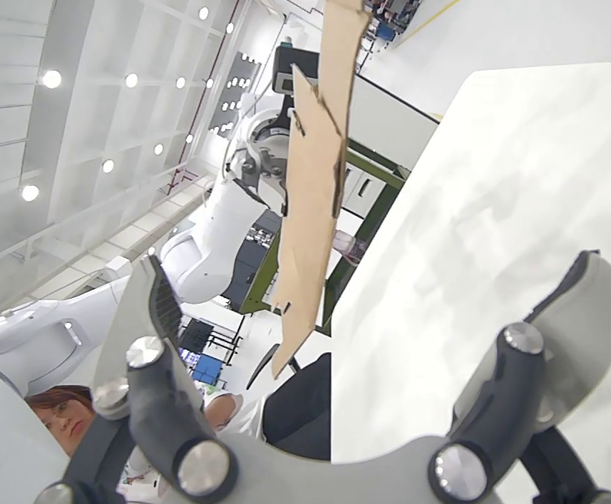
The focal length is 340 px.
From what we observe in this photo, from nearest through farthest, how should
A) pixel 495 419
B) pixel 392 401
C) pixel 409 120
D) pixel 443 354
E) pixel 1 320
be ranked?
pixel 495 419, pixel 443 354, pixel 392 401, pixel 1 320, pixel 409 120

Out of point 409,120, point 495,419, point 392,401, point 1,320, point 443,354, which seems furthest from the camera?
point 409,120

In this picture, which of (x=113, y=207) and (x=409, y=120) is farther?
(x=113, y=207)

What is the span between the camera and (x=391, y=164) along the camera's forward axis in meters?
1.10

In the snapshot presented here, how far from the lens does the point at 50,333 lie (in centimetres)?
55.8

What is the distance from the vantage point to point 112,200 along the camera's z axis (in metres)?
5.95

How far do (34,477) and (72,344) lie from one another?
209 millimetres

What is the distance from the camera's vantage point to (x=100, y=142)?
5.24m

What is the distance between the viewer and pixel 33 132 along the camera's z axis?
455.3 centimetres

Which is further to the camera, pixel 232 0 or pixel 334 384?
pixel 232 0

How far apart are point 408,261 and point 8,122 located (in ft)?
17.64

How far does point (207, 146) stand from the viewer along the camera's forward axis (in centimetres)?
677.0

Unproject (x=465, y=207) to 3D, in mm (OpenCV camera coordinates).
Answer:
(202, -59, 409)

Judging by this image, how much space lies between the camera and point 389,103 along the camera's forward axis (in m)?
1.45

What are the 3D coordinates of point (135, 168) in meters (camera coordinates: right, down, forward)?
(-2.981, -1.501, 6.243)

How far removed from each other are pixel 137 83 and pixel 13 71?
1.64 meters

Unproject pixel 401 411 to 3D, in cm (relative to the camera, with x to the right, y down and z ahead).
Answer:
(10.9, 18.3, 38.9)

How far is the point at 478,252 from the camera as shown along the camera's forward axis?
0.35 m

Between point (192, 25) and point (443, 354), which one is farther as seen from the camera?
point (192, 25)

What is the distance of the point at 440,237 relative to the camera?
44.3cm

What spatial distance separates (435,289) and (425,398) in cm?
12.9

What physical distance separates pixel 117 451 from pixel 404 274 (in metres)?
0.48

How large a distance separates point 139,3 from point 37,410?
5.55 m
